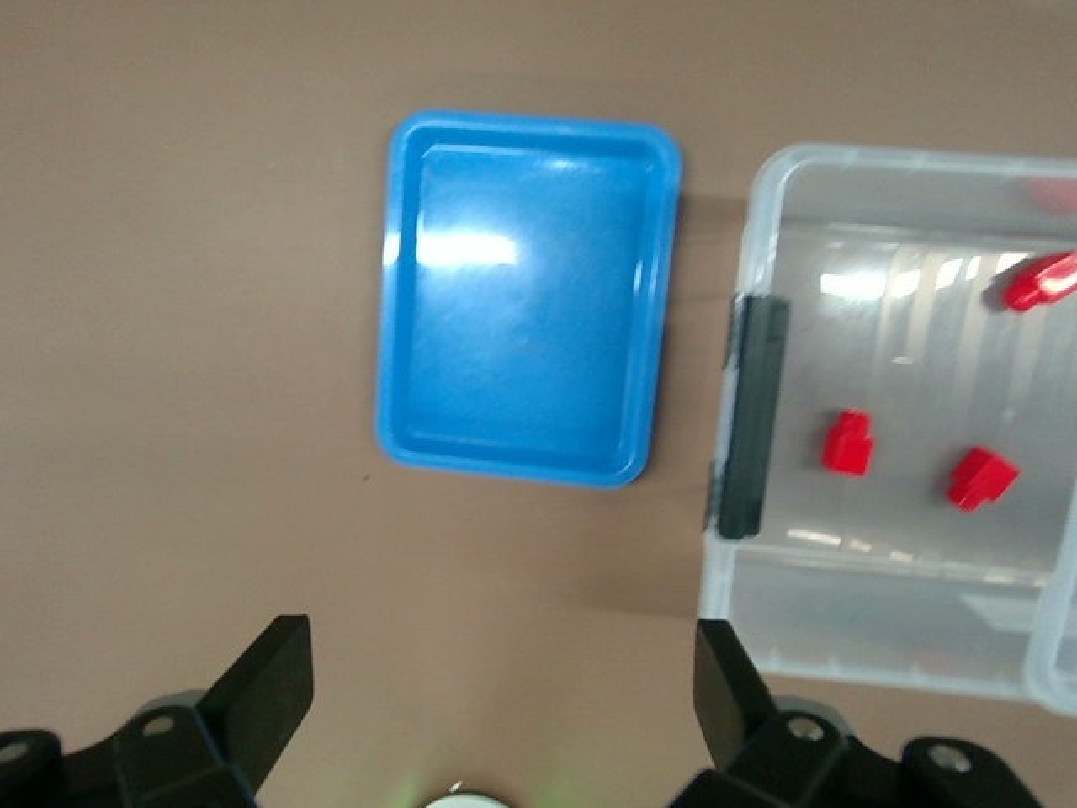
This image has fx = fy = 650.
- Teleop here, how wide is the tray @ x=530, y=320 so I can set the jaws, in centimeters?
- 26.4 cm
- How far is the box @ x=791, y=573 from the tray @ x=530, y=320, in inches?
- 14.0 in
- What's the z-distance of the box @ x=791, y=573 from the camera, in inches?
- 25.2 in
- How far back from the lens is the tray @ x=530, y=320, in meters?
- 0.633 m
